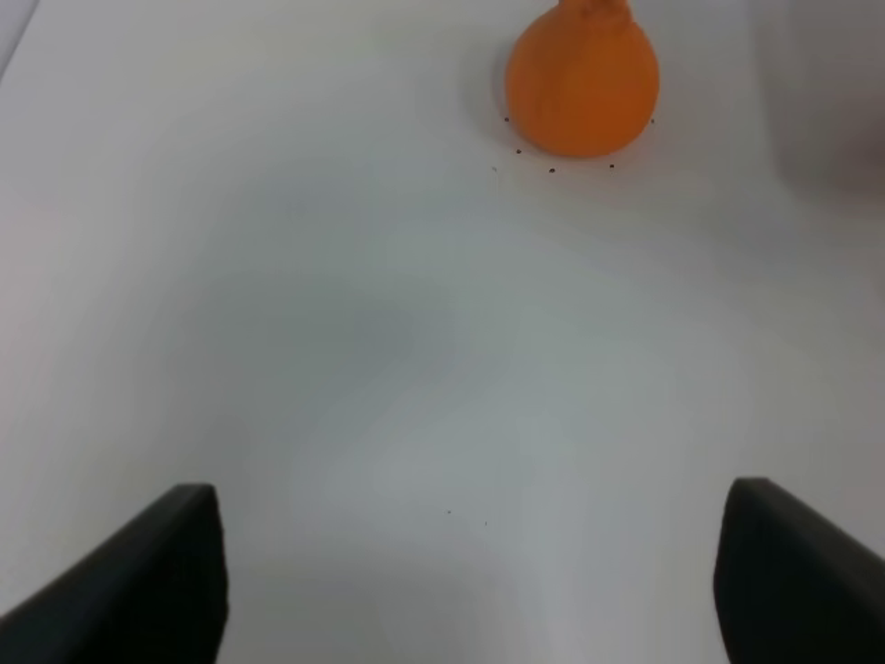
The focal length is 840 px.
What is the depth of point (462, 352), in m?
0.410
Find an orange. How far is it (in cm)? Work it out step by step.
Location: (581, 83)
Edge pixels: (505, 78), (658, 78)
Size in the image = 658 - 505 = 153 px
Physical size ≈ 8.2 cm
Depth = focal length * physical size / size in the image = 840 * 8.2 / 153 = 45.0 cm
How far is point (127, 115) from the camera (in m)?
0.505
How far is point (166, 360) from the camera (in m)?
0.413
